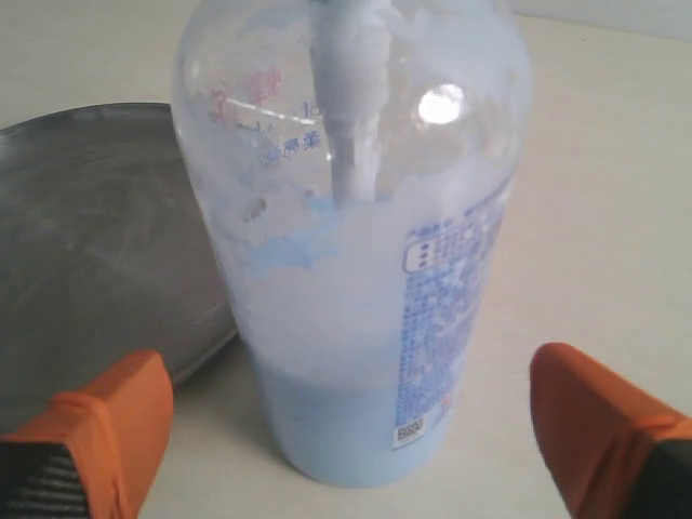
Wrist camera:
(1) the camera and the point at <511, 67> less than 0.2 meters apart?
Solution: Nope.
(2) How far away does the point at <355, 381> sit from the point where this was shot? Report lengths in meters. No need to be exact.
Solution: Approx. 0.15 meters.
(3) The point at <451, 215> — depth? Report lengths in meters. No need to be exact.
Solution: Approx. 0.12 meters.
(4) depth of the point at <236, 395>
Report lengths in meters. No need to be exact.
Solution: Approx. 0.09 meters.
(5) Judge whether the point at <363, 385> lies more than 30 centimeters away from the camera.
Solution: Nope.
